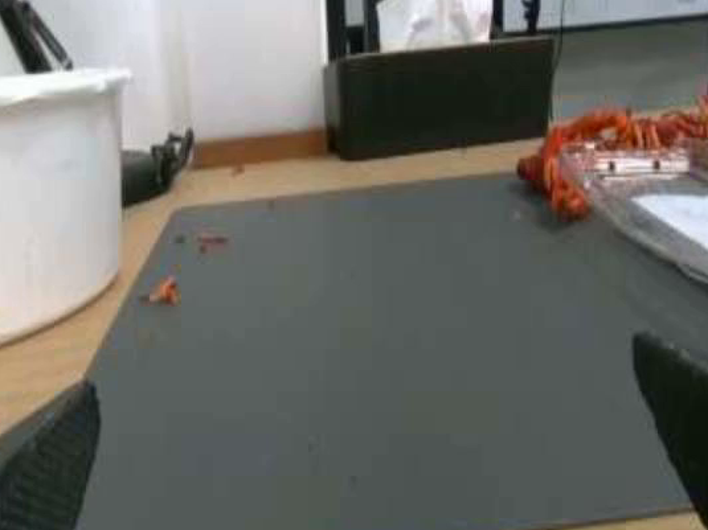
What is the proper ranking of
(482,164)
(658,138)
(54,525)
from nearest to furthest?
(54,525)
(658,138)
(482,164)

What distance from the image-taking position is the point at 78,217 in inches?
12.76

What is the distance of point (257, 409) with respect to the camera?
8.99 inches

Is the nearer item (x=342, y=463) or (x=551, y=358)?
(x=342, y=463)

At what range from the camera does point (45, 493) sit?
94 millimetres

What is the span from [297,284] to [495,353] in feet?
0.409

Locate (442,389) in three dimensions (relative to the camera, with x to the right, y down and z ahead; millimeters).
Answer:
(31, 34, 232)

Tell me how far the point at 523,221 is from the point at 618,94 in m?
2.710

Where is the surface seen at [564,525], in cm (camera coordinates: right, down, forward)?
(5.4, 5.0, 16.6)

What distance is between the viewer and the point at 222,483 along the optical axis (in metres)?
0.191

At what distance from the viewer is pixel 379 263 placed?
0.361m

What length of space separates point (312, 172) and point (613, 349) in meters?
0.406

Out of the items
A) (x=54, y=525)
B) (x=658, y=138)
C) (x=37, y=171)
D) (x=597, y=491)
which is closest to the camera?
(x=54, y=525)

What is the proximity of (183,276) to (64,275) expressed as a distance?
0.068 metres

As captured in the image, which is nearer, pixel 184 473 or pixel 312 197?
pixel 184 473

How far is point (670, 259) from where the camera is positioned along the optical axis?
0.324 m

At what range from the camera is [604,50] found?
2824mm

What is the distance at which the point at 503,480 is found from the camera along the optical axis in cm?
18.3

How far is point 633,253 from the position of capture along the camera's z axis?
0.339m

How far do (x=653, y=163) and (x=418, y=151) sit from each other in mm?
288

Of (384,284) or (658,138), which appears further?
(658,138)

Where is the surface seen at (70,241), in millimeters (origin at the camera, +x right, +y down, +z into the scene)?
(-146, -9, 321)

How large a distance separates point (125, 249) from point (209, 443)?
0.845ft
